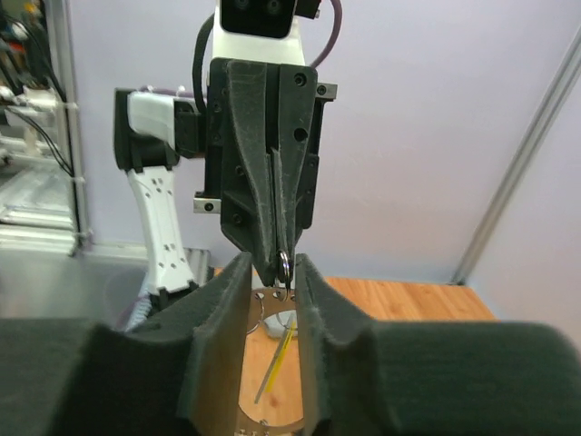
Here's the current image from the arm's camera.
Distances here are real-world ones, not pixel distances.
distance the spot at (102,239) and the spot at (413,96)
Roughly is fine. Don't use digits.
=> seventy-nine centimetres
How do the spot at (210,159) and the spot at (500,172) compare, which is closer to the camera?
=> the spot at (210,159)
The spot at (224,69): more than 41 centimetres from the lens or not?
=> no
